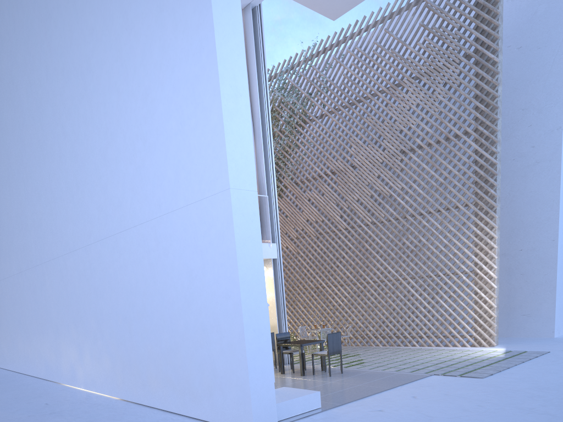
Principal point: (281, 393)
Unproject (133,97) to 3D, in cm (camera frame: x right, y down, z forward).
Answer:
(-97, -194, 296)

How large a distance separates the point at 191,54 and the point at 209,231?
910 mm

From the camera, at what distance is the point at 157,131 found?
9.31 feet

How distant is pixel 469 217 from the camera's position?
5366 millimetres

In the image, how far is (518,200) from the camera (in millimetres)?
5832

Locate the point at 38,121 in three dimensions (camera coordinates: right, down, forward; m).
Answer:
(-2.31, -2.58, 4.30)

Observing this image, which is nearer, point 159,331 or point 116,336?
point 159,331

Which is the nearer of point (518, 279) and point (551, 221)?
point (551, 221)

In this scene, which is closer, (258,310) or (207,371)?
(258,310)

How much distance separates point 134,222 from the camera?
330 cm

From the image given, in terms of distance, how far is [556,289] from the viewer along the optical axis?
5.72 metres

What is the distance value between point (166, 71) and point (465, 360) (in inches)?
142

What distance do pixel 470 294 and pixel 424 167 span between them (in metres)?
1.65

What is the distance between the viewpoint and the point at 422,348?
5793mm

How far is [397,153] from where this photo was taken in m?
5.71

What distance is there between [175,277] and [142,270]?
481 millimetres

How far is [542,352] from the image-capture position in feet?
15.5

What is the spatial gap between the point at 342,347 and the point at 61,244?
3837mm

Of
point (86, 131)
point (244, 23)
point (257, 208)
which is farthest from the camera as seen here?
point (244, 23)

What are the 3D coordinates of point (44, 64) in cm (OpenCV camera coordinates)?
(-205, -285, 392)

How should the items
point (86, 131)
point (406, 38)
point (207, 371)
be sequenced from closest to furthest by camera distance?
point (207, 371) < point (86, 131) < point (406, 38)

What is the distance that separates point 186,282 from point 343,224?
13.7 feet

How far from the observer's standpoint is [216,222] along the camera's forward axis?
2.58 m
